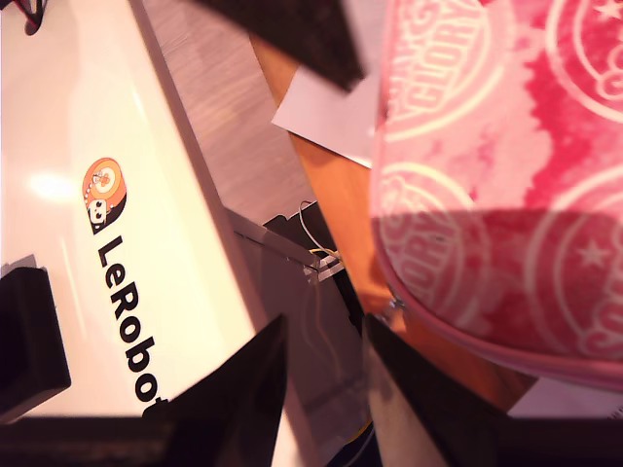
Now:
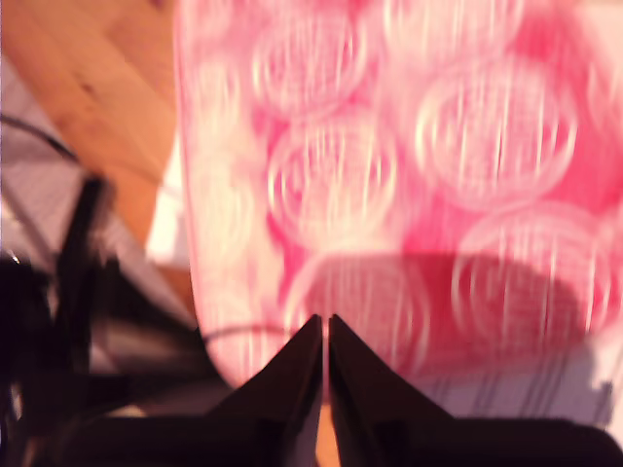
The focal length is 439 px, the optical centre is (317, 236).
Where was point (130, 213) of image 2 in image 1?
[267, 54]
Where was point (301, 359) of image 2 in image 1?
on the gripper
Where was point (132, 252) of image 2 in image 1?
[259, 102]
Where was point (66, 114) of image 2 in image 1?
out of view
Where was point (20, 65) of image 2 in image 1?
out of view
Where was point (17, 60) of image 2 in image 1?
out of view
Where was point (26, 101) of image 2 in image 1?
out of view
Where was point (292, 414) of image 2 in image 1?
on the gripper
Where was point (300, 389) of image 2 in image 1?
on the gripper
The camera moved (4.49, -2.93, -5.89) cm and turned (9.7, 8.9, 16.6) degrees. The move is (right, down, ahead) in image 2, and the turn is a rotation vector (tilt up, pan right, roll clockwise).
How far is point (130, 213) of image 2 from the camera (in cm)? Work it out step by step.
Same point in image 1: (267, 54)
Lens distortion: small
Corrected for the turn = (267, 54) rotated by (-9.7, -8.9, -16.6) degrees = (162, 161)
Parallax in y = 161 - 213 = -52 px
Pixels from centre = 161 - 236 = -75 px
Depth = (focal length × move down - pixels from centre × move ahead) / parallax = (439 × (-2.93) - (-75) × (-5.89)) / (-52) = (-1286.27 - 441.75) / (-52) = -1728.02 / (-52) = 33.2 cm
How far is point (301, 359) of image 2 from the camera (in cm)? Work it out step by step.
Same point in image 1: it moves with the camera, so can't triangulate
Depth by eye ≈ 10.0 cm
